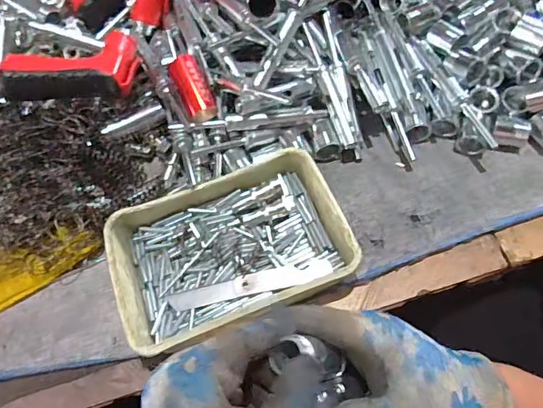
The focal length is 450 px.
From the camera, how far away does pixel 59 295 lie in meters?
0.42

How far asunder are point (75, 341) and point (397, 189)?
0.33 metres

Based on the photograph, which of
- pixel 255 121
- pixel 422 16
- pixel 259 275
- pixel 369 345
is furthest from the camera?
pixel 422 16

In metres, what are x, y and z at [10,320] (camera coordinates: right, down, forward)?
(-0.240, 0.107, 0.416)

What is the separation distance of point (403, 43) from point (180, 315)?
1.184 feet

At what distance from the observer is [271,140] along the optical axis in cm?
46.3

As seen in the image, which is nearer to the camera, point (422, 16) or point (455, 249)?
point (455, 249)

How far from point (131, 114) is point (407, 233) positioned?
305 millimetres

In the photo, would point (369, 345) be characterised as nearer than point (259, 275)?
Yes

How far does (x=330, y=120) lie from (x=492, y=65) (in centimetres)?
18.3

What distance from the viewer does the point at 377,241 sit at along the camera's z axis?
427 millimetres

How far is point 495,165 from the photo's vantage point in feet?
1.50

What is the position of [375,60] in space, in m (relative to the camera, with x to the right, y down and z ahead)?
(0.110, -0.152, 0.479)

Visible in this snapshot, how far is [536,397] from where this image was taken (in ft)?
1.08

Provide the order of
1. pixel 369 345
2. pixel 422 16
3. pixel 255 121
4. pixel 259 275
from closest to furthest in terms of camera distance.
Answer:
pixel 369 345, pixel 259 275, pixel 255 121, pixel 422 16

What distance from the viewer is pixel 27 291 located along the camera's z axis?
428 millimetres

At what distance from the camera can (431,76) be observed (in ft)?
1.55

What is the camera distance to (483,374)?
288 mm

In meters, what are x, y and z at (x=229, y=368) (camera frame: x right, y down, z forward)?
(-0.021, 0.083, 0.228)

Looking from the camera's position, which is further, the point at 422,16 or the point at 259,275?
the point at 422,16

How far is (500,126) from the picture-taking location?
449 millimetres

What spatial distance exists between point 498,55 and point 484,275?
0.23 meters

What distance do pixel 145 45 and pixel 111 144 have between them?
117 millimetres
